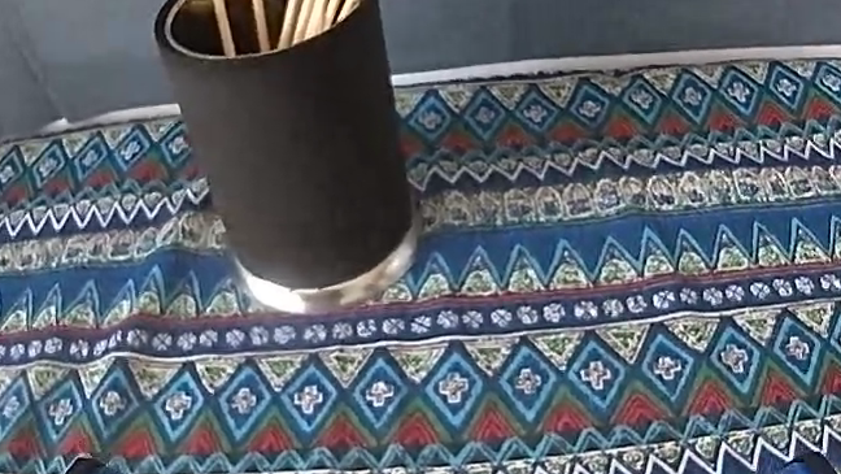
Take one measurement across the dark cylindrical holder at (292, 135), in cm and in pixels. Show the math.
Actual size ≈ 10.3 cm
Edge pixels: (192, 150), (396, 116)
Size in the image = √((396 - 192)² + (150 - 116)²) = 207 px
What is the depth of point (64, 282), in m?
0.47
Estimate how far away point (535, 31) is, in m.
0.54
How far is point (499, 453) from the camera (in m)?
0.37
